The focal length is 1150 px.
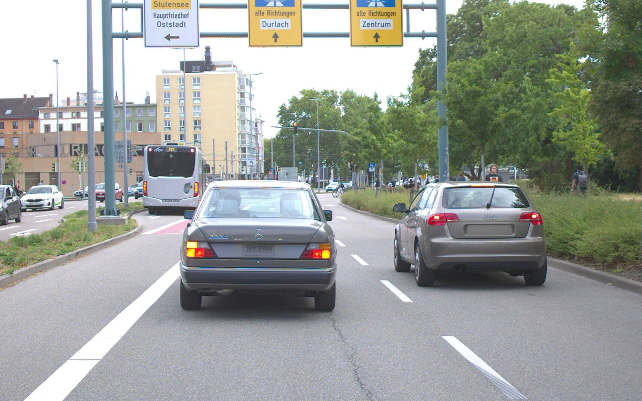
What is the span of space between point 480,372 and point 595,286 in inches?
290

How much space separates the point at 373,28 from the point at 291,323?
1030 inches

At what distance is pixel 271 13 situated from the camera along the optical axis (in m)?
36.3

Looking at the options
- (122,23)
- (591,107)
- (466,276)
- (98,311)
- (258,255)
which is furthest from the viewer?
(591,107)

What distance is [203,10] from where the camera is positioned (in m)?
36.1

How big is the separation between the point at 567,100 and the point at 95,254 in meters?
45.7

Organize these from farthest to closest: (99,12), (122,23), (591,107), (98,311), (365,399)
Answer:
(591,107)
(122,23)
(99,12)
(98,311)
(365,399)

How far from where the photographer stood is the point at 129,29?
118 feet

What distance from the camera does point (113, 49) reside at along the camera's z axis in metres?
35.9

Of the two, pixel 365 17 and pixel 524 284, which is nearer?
pixel 524 284

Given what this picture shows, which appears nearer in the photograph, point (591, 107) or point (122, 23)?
point (122, 23)

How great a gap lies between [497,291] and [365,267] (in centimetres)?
441

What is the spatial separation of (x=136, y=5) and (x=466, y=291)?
76.6 ft

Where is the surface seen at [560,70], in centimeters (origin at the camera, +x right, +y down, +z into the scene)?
(1220, -632, 5789)

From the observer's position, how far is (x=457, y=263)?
47.8 ft

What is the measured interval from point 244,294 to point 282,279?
0.44 meters

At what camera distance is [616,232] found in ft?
57.4

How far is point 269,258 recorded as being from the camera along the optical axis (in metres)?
11.2

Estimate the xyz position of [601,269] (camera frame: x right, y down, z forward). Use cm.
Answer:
(420, 109, 1702)

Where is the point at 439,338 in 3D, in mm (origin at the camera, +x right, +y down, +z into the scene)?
(1124, 1315, 10703)

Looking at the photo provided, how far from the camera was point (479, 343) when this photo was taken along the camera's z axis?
10.4 m

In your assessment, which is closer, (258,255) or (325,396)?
(325,396)

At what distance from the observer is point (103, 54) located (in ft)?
101
